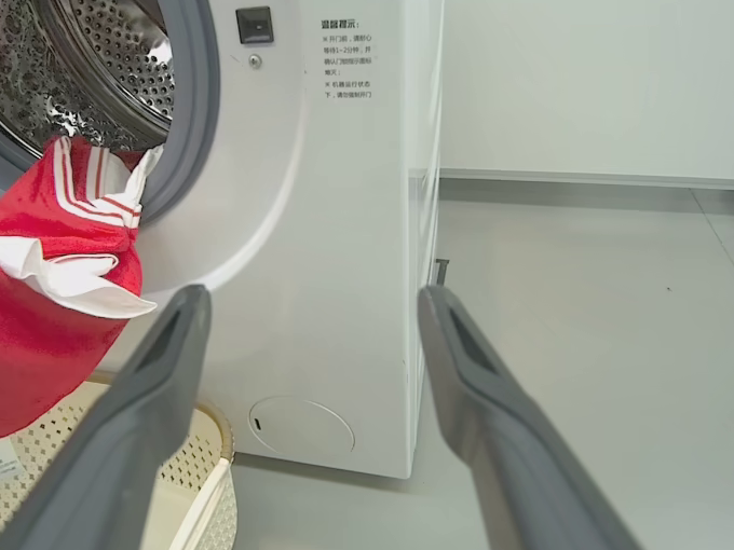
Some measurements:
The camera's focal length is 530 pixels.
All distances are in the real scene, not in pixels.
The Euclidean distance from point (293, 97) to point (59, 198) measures 7.1 inches.
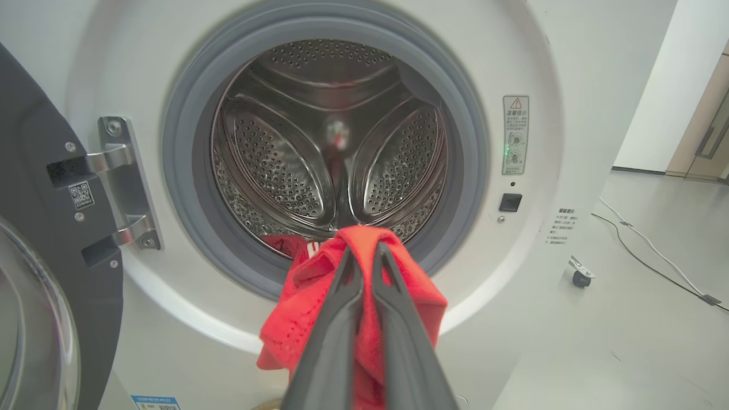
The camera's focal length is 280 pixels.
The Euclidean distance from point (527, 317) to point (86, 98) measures 18.9 inches.
